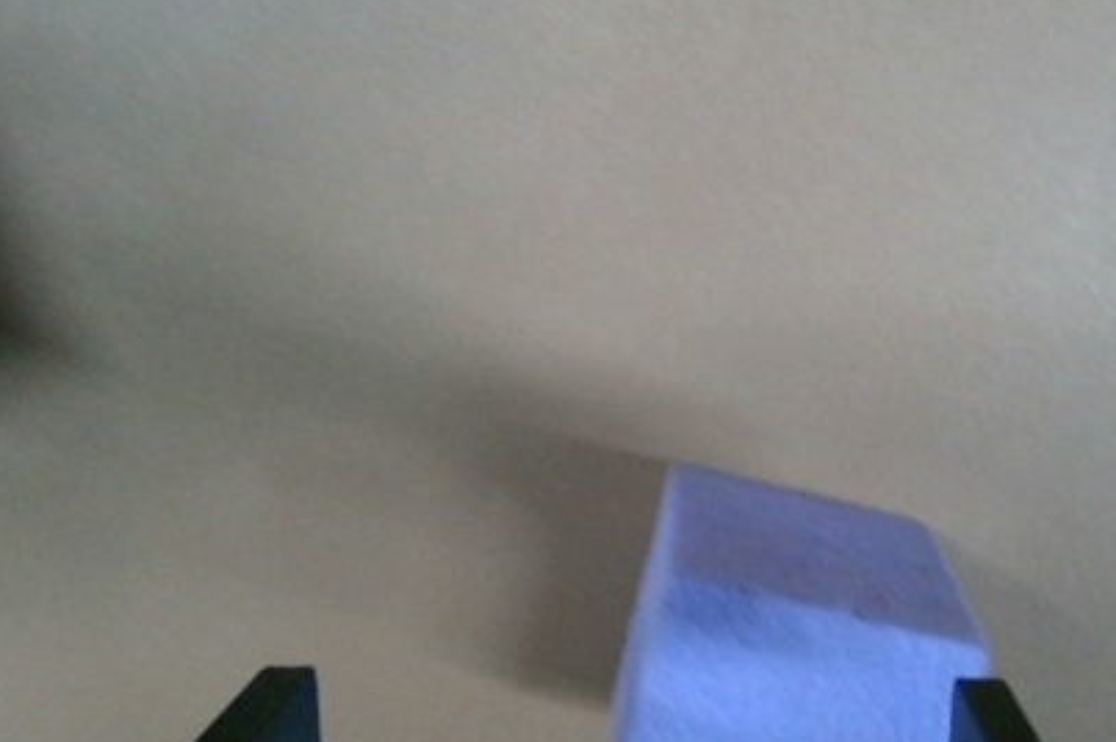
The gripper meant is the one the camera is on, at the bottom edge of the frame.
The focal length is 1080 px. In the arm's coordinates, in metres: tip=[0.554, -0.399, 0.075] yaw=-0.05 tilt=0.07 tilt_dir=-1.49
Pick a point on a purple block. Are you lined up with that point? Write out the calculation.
Purple block: pixel (801, 640)
Spot straight below the gripper: (642, 670)
Gap right in the picture ≈ 0.028 m
Gap up in the picture ≈ 0.005 m
Picture right, in the arm's axes = (cos(yaw), sin(yaw)) = (cos(-0.05), sin(-0.05)) = (0.999, -0.050)
Picture up, in the arm's axes = (-sin(yaw), cos(yaw)) = (0.050, 0.999)
Move = gap right × picture right + gap up × picture up = 0.028 × (0.999, -0.050) + 0.005 × (0.050, 0.999) = (0.028, 0.004) m
Goal = tip + move = (0.554, -0.399) + (0.028, 0.004) = (0.582, -0.395) m
Length of the move = √(0.028² + 0.004²) = 0.028 m
Lined up (within 0.02 m)? 0.028 ≥ 0.02, so no
